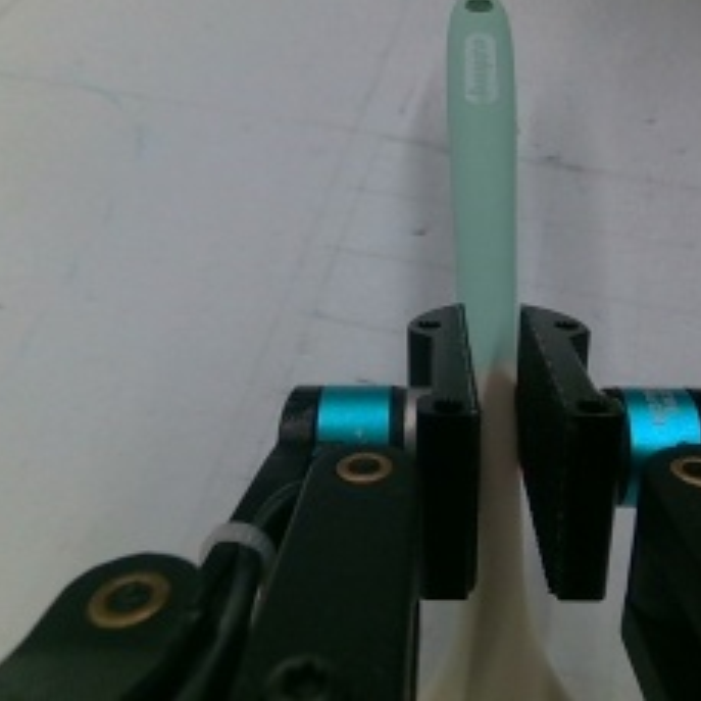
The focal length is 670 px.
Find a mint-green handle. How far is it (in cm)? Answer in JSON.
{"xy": [479, 50], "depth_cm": 14.6}
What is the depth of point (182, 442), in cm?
13.5
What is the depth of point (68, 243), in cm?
16.3
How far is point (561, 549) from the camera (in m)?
0.077
